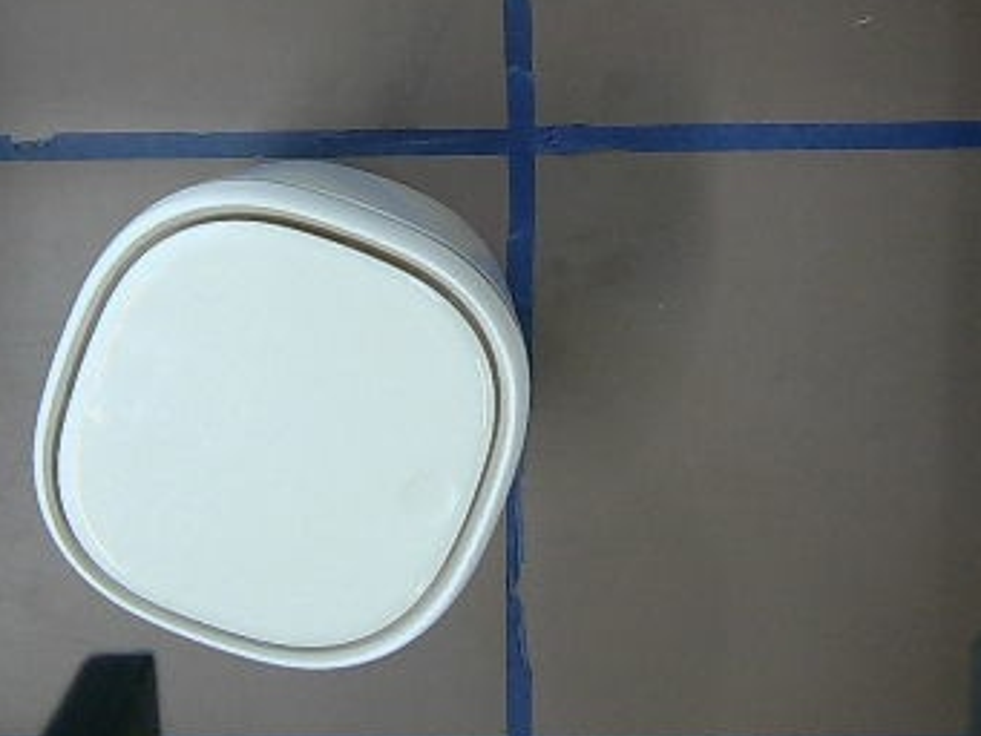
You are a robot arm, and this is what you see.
Input: Can you confirm the jaws are lined up with the lid to within 3 centimeters? (Y/N)
Output: N
Input: Determine if the end effector, advanced 40 centimeters along its pointing direction, would still be short of the lid. (Y/N)
Output: N
